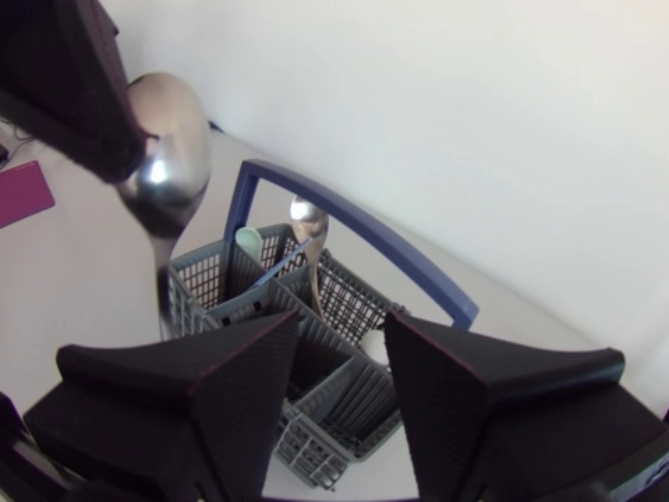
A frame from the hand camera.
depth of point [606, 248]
Around 48.6 cm.

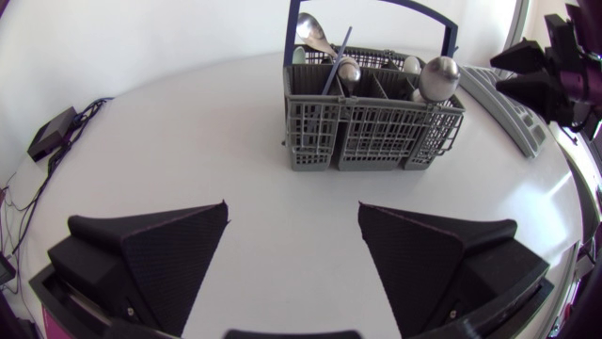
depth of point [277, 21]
Around 49.4 cm.

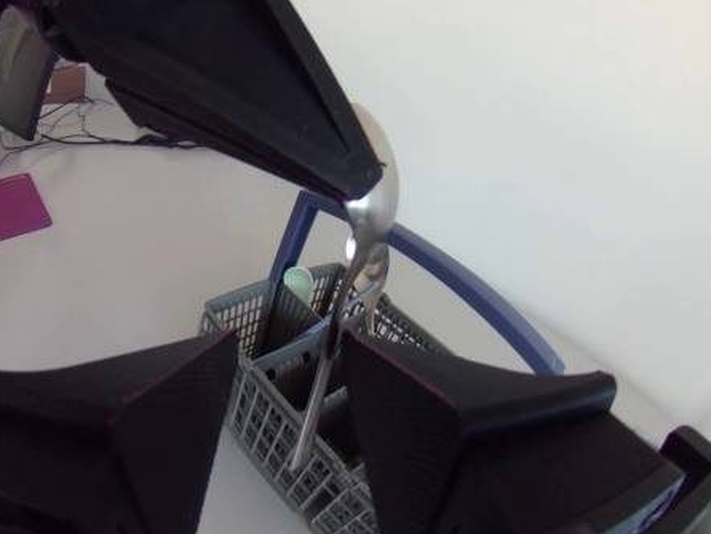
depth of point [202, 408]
Around 9.1 cm.

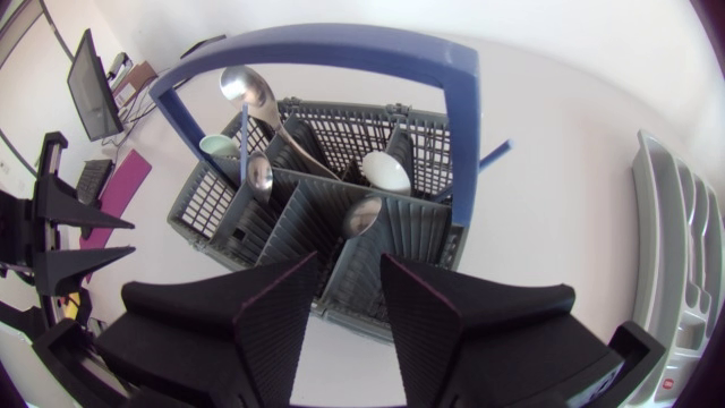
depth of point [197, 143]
Around 18.5 cm.

